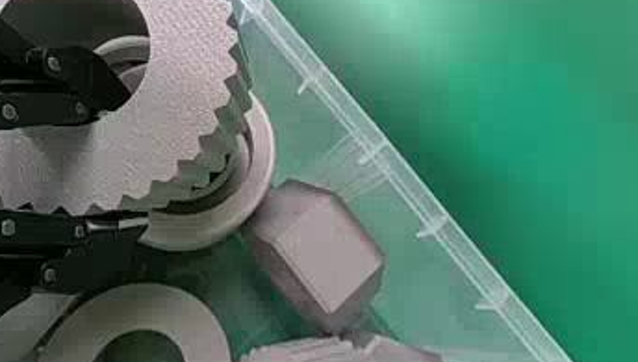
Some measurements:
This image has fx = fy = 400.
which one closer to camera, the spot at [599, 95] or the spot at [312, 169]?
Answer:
spot at [312, 169]
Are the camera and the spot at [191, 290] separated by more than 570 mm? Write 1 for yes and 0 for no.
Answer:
0
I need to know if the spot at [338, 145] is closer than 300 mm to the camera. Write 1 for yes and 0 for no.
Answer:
1
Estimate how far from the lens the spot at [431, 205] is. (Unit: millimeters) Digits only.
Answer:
198
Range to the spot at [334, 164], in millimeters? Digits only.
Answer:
228
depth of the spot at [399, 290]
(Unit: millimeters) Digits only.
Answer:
266
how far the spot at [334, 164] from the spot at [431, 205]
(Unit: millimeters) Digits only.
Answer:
59
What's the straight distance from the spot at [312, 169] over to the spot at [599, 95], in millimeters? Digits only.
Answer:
415
